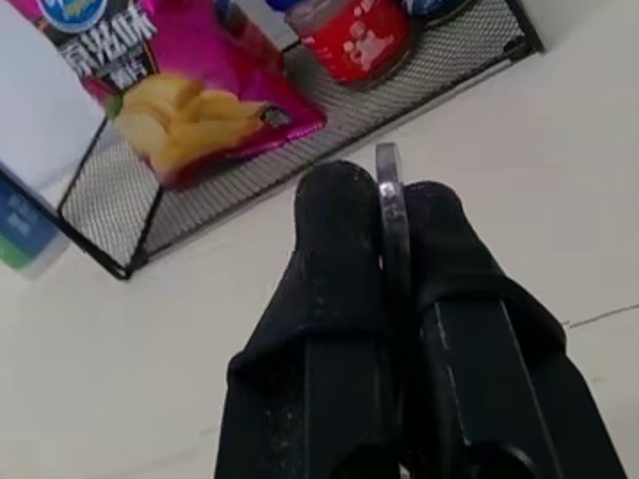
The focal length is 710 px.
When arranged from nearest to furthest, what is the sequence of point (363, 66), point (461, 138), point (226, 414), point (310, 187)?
point (226, 414), point (310, 187), point (461, 138), point (363, 66)

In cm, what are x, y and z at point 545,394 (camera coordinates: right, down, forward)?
(2.1, 1.4, 6.7)

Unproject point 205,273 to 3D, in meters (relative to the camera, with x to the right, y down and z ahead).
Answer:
(-0.066, 0.019, 0.414)

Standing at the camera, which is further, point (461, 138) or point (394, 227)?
point (461, 138)

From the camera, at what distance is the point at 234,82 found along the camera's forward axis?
420mm

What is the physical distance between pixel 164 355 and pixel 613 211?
24.0cm

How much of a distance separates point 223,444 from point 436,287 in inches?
1.00

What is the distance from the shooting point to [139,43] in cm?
40.2

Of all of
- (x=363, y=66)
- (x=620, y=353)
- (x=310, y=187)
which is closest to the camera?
(x=310, y=187)

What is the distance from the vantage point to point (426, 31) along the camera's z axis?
43.9 cm

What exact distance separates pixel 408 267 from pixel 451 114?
0.296 m

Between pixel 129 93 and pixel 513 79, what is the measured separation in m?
0.230

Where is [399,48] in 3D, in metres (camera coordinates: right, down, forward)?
(0.050, -0.117, 0.422)

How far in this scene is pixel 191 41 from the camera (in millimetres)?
404

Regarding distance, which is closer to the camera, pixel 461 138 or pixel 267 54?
pixel 461 138

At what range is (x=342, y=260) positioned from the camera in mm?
75

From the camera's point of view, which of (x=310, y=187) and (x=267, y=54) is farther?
(x=267, y=54)

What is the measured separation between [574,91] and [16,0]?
334mm

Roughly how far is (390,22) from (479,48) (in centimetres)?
6.4

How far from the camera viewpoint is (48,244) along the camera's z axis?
58.1 centimetres

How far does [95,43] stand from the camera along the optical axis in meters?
0.409

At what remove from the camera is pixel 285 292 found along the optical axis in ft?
0.241

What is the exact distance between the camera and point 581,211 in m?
0.267
